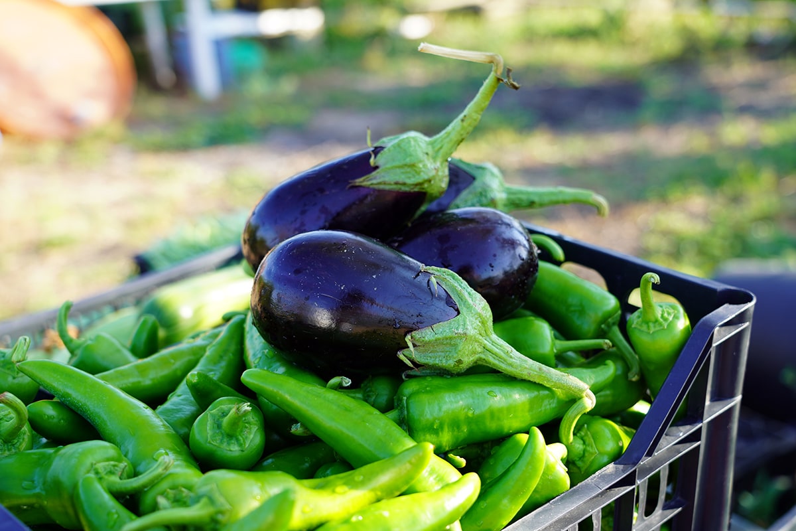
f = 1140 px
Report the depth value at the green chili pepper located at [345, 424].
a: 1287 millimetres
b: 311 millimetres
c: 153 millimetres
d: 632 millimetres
d
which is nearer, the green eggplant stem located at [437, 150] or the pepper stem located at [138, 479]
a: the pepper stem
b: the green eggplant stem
a
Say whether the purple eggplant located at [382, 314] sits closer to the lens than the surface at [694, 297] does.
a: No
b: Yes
b
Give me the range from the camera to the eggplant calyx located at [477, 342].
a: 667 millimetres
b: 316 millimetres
a
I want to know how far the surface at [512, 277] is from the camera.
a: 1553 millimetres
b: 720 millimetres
b
